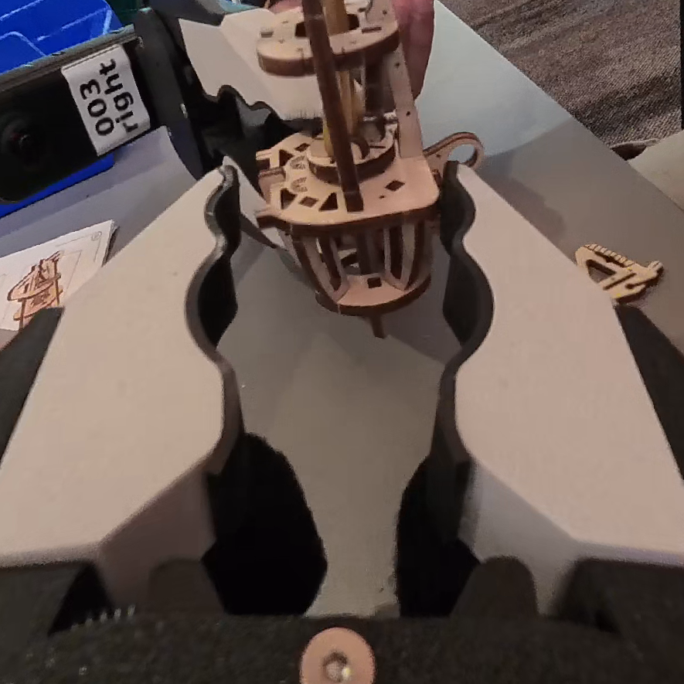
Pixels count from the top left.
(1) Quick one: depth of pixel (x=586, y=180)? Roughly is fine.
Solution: approximately 25 cm
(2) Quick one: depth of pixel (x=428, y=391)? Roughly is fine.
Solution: approximately 21 cm
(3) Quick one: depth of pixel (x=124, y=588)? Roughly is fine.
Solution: approximately 7 cm
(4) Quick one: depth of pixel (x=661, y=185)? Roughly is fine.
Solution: approximately 27 cm
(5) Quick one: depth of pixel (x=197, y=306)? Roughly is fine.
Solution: approximately 9 cm
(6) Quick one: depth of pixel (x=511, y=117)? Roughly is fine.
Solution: approximately 29 cm
